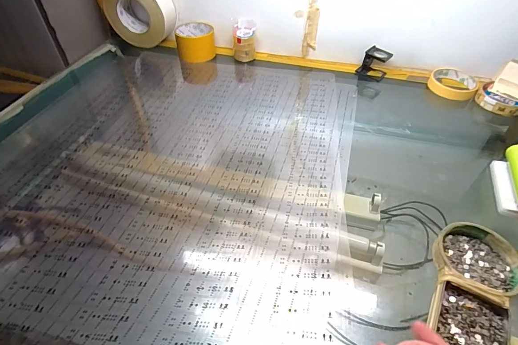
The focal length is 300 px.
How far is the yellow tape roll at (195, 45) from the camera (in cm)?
67.6
